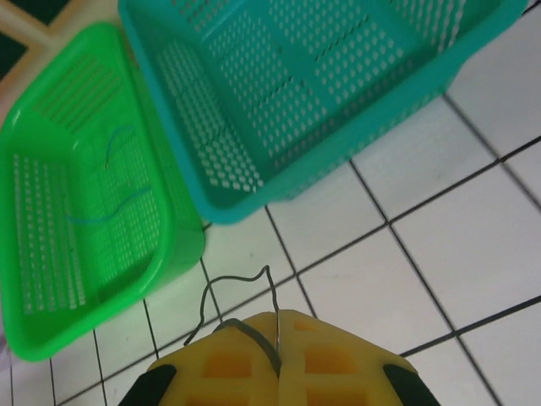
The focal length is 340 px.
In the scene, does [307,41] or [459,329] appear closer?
[459,329]

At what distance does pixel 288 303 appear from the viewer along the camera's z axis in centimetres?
32.5

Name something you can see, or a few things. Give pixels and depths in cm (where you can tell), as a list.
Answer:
- blue strand (109,146)
- thin grey wire (247,279)
- green basket (177,228): 32.2 cm

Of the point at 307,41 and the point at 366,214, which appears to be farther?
the point at 307,41

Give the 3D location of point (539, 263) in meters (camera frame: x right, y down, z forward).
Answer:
(0.196, 0.041, 0.240)

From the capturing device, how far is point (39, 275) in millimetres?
419

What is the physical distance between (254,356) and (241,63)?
0.410 metres

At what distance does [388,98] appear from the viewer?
21.2 centimetres

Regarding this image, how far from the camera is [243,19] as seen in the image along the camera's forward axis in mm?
434

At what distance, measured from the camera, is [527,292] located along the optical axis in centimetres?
24.0

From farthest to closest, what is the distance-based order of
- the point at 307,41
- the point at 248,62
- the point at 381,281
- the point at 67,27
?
the point at 67,27, the point at 248,62, the point at 307,41, the point at 381,281

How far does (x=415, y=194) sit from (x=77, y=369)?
47.6 cm

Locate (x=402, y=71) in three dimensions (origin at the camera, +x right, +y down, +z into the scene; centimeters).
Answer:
(12.6, -12.8, 31.6)

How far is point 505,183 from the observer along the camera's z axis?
261 millimetres

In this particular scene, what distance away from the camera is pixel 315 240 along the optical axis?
325mm

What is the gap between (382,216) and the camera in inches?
11.82

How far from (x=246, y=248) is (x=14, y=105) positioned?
418mm

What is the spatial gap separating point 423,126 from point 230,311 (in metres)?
0.263
